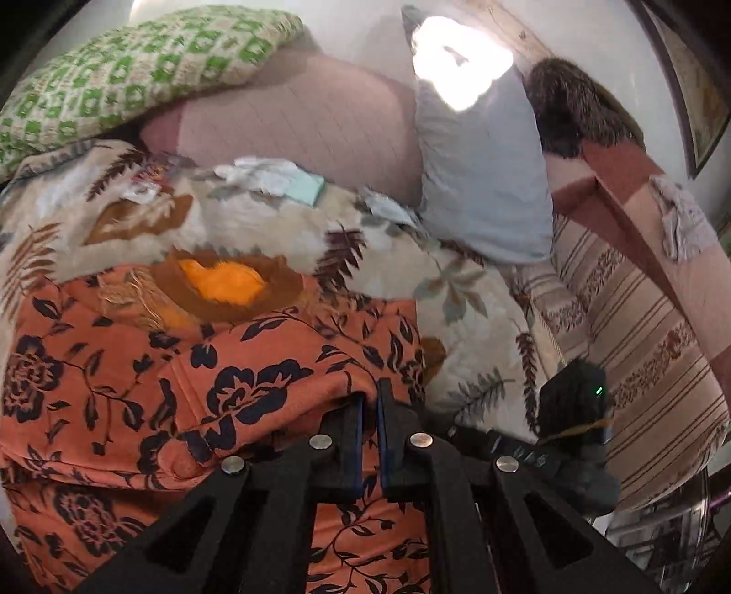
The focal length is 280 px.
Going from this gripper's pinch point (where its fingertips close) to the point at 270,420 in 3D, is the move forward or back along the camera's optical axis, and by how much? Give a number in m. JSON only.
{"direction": "back", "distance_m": 0.031}

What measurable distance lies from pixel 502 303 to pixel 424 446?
0.486m

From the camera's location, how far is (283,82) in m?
0.322

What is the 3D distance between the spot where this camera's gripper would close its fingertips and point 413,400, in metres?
0.158

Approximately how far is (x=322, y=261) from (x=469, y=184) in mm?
264

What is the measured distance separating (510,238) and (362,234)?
27.8 cm

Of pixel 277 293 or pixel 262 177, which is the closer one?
pixel 277 293

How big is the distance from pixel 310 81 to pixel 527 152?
0.458 meters

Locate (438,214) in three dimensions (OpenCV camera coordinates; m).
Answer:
(0.121, -0.163, 0.424)

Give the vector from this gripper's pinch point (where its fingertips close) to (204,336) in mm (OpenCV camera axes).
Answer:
(-141, -15, 90)

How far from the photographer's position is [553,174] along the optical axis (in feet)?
1.796

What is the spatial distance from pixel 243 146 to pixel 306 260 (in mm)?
233

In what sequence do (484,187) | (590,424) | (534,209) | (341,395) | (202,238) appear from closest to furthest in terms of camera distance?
(341,395) → (590,424) → (202,238) → (484,187) → (534,209)

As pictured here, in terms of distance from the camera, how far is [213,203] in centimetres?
32.6

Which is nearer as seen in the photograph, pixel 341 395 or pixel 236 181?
pixel 341 395

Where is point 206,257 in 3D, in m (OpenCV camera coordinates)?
(-0.167, -0.060, 0.259)

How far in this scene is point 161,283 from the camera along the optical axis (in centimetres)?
22.1

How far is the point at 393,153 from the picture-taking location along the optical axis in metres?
0.440

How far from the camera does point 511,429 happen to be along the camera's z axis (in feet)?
1.117

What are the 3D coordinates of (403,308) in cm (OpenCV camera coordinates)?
(4.5, -0.7, 31.9)

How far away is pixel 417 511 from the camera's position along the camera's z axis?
21.8 centimetres

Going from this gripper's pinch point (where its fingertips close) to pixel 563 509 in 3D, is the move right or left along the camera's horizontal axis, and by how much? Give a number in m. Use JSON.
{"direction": "right", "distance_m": 0.047}

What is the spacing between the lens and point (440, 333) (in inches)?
15.14

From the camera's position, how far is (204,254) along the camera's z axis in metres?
0.261

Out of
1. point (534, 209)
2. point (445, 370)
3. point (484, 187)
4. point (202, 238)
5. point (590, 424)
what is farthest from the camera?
point (534, 209)

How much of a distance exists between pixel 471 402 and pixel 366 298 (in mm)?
196

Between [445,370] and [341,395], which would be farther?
[445,370]
